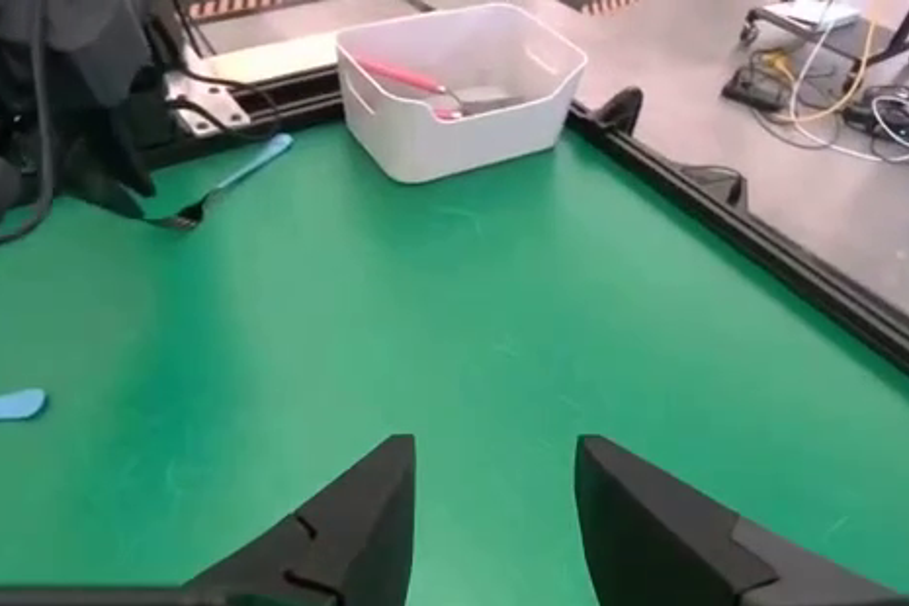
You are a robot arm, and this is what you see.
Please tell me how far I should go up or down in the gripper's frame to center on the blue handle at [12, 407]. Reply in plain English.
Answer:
For the arm to point straight at the blue handle at [12, 407], its up/down shift in the gripper's own frame is 105 millimeters down.
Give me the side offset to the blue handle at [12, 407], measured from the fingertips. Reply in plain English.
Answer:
I need to move sideways to line up with the blue handle at [12, 407], and the move is 264 millimeters left.
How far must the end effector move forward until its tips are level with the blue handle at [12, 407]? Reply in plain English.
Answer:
Depth-wise, along the approach, the blue handle at [12, 407] lies in front of the fingers by 243 millimeters.
